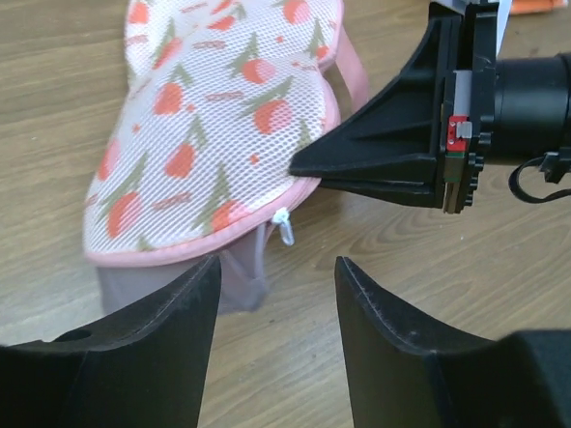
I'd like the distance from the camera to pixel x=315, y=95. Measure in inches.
9.2 inches from the camera.

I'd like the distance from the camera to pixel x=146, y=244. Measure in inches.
8.2 inches from the camera.

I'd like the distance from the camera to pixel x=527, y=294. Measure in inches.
14.5 inches from the camera.

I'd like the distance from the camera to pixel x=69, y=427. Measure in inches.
2.1 inches from the camera.

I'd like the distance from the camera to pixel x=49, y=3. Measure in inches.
12.7 inches from the camera.

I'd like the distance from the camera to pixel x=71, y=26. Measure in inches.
12.7 inches from the camera.

